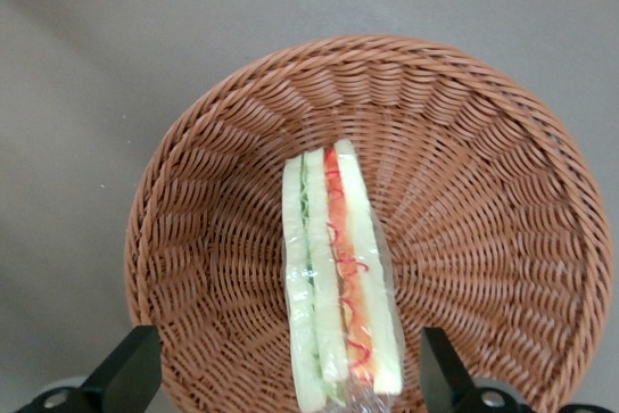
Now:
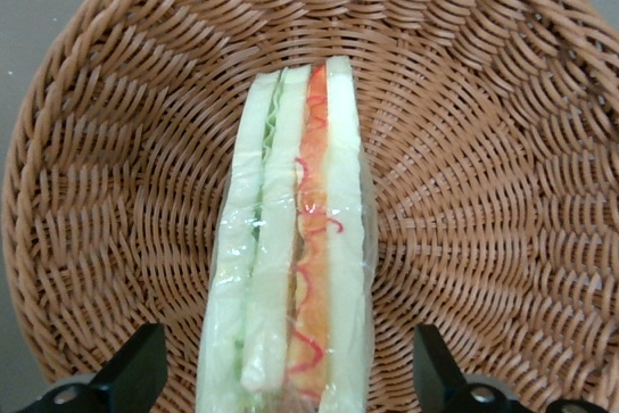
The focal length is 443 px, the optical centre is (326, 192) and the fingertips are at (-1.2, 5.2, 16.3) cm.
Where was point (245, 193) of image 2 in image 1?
[298, 254]
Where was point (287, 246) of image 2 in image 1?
[333, 286]
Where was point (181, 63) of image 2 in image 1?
[229, 160]
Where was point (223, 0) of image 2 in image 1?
[254, 115]
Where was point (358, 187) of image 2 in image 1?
[373, 237]
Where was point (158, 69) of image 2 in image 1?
[214, 169]
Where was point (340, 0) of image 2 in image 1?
[336, 96]
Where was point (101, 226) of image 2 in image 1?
[190, 288]
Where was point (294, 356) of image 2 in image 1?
[352, 357]
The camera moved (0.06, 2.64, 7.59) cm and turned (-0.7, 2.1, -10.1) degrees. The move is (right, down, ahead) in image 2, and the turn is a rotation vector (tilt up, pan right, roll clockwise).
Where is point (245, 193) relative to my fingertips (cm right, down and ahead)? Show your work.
Same point in image 1: (298, 254)
Lens distortion: small
With the camera's turn undone = (298, 254) rotated by (0.7, -2.1, 10.1) degrees = (272, 241)
Disparity in y = 241 - 193 = 48 px
Pixels from centre = 241 - 192 = 49 px
Depth = (focal length * move down - pixels from centre * move ahead) / disparity = (443 * 2.64 - 49 * 7.59) / 48 = (1169.52 - 371.91) / 48 = 797.61 / 48 = 16.6 cm
Right of the camera = (x - centre x) * depth / focal length = (245 - 326) * 16.6 / 443 = -3.0 cm
Down from the camera = (y - centre y) * depth / focal length = (193 - 192) * 16.6 / 443 = 0.0 cm
From the fingertips = (right, down, depth) - fingertips = (-3.0, 0.0, 16.6) - (-1.2, 5.2, 16.3) = (-1.8, -5.2, 0.3) cm
Would the fingertips close on that exact spot? no
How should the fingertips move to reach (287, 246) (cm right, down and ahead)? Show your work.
Same point in image 1: (333, 286)
Lens distortion: small
With the camera's turn undone = (333, 286) rotated by (0.7, -2.1, 10.1) degrees = (301, 279)
Disparity in y = 279 - 246 = 33 px
Pixels from centre = 279 - 192 = 87 px
Depth = (focal length * move down - pixels from centre * move ahead) / disparity = (443 * 2.64 - 87 * 7.59) / 33 = (1169.52 - 660.33) / 33 = 509.19 / 33 = 15.4 cm
Right of the camera = (x - centre x) * depth / focal length = (287 - 326) * 15.4 / 443 = -1.4 cm
Down from the camera = (y - centre y) * depth / focal length = (246 - 192) * 15.4 / 443 = 1.9 cm
From the fingertips = (right, down, depth) - fingertips = (-1.4, 1.9, 15.4) - (-1.2, 5.2, 16.3) = (-0.2, -3.3, -0.9) cm
Would the fingertips close on that exact spot? no
